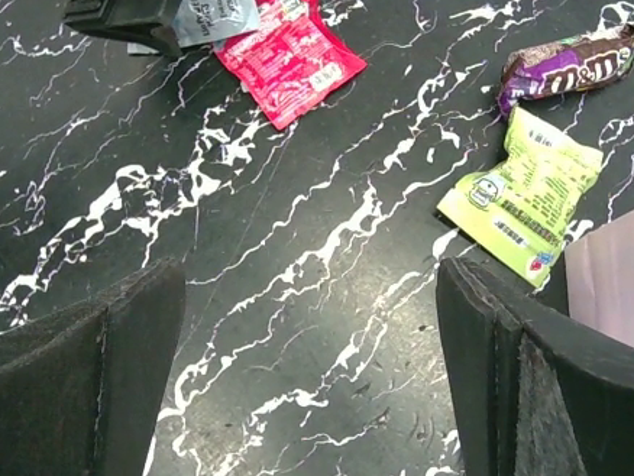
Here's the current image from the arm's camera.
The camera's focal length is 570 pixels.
measured distance the point at (351,381) to the purple packet at (571,68):
256 mm.
can see the green packet:
True.
the point at (90,326) distance from lens:
96 mm.
range the point at (220,211) to the point at (562,279):
241 mm.
